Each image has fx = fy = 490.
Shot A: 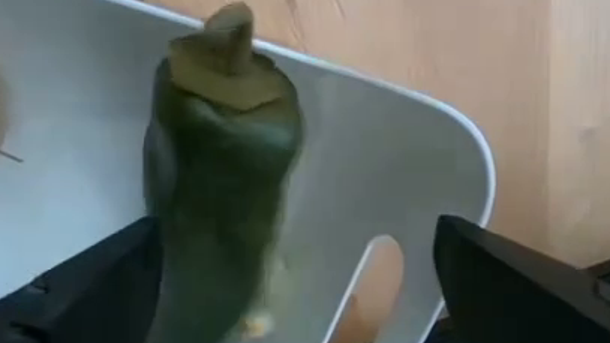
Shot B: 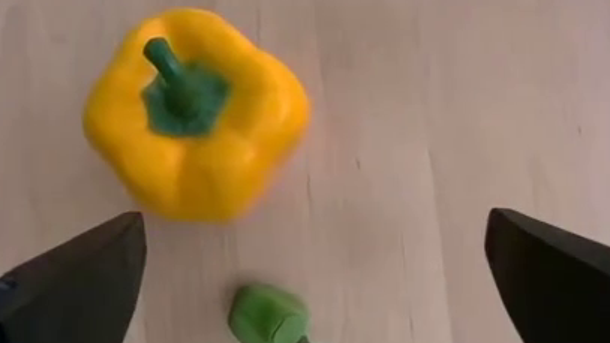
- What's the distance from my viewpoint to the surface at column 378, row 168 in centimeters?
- 23.1 centimeters
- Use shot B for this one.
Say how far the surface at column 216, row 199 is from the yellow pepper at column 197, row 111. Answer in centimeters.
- 2.8 centimeters
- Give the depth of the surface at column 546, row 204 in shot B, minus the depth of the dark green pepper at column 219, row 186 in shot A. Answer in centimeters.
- 13.6 centimeters
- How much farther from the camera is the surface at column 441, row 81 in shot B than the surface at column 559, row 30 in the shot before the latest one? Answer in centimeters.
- 4.5 centimeters
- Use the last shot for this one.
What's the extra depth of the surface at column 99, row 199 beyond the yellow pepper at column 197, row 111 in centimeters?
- 6.9 centimeters
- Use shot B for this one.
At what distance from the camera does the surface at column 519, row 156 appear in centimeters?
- 23.8 centimeters
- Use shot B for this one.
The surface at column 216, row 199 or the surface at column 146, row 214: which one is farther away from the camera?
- the surface at column 146, row 214
